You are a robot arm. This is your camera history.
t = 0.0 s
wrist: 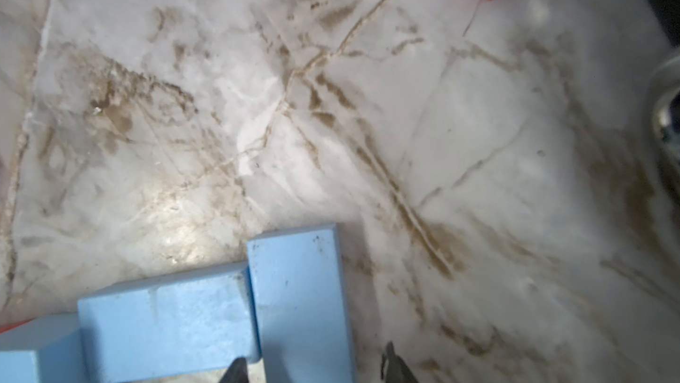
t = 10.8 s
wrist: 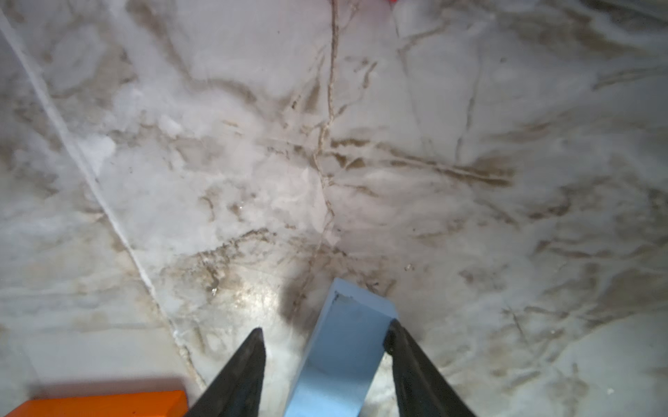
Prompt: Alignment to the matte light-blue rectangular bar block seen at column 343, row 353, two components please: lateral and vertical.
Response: right by 0.5 cm, down by 0.3 cm

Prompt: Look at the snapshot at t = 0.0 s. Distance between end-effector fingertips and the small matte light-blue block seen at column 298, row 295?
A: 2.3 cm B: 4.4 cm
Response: A

